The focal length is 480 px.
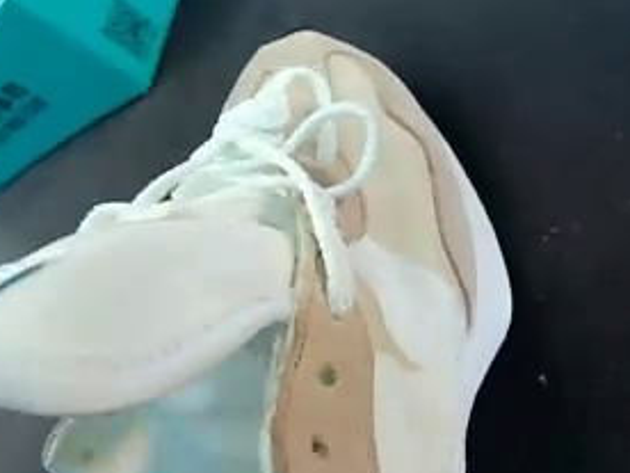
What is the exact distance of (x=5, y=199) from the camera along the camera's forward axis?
0.464 meters

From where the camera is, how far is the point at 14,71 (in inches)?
11.94

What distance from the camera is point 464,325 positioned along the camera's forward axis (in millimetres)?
136

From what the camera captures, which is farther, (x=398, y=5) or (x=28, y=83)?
(x=28, y=83)

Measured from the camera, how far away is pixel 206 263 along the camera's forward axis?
0.086 meters

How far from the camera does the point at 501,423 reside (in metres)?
0.156

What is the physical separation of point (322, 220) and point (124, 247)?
0.043m

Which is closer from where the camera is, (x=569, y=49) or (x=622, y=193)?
(x=622, y=193)

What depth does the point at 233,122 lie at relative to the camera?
139 mm

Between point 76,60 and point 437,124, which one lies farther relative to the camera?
point 76,60

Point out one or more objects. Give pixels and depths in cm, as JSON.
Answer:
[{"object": "sneaker", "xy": [286, 439], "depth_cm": 7.2}]

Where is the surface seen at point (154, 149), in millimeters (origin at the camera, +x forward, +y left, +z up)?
(317, 110, 63)

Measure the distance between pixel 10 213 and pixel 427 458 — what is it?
0.498 meters

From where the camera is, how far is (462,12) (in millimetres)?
226

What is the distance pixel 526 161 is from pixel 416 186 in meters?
0.070

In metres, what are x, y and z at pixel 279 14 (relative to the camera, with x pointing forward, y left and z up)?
(0.298, 0.026, 0.150)

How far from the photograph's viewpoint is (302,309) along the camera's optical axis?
0.296ft

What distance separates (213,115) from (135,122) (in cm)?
8.8
